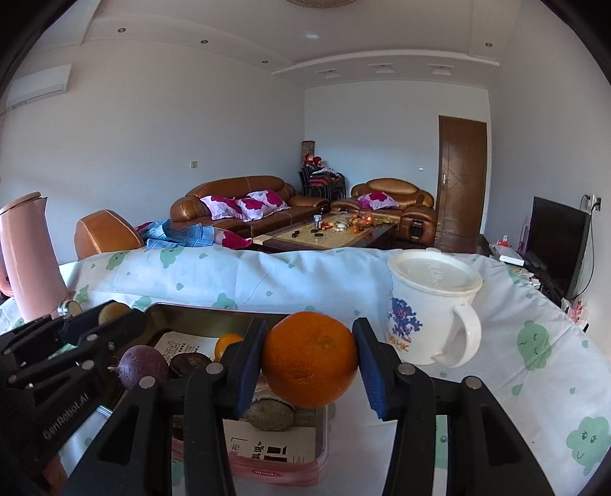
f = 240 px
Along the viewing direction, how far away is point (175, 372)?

0.16 meters

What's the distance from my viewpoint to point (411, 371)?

0.07 meters

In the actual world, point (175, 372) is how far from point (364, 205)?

3.42 meters

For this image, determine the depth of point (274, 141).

3.65 meters

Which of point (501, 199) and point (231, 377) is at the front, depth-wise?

point (231, 377)

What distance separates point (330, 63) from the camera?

2.74 meters

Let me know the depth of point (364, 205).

3.31 meters

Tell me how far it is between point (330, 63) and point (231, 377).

4.22 meters

